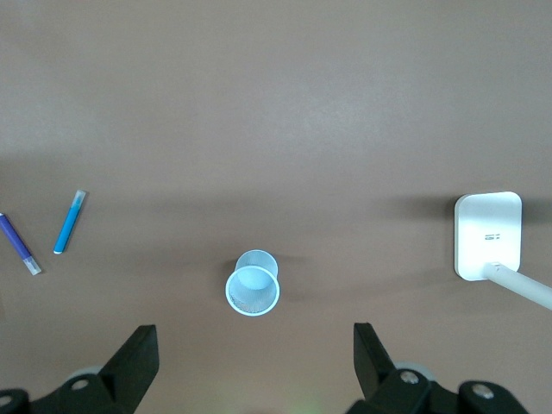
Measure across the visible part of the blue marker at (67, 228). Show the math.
True size ≈ 13.2 cm
Edges: (57, 254), (82, 190)
Size in pixels = √((82 - 57)² + (254 - 190)²) = 69 px
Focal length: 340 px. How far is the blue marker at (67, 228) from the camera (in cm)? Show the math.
Distance from the camera = focal length · true size / size in pixels = 340 · 13.2 / 69 = 65.0 cm
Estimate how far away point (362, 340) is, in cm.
13.3
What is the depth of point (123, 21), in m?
0.57
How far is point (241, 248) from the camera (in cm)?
64.1
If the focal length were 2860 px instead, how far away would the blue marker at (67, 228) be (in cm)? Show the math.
Distance from the camera = focal length · true size / size in pixels = 2860 · 13.2 / 69 = 547.1 cm
